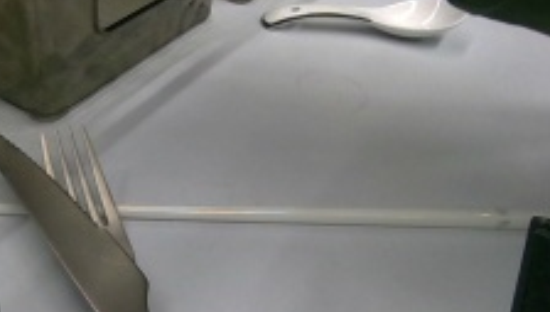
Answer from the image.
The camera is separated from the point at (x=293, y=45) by 0.336 m.
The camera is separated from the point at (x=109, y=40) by 0.251 m.
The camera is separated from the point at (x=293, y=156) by 0.256 m.
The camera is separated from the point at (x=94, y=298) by 0.158 m.
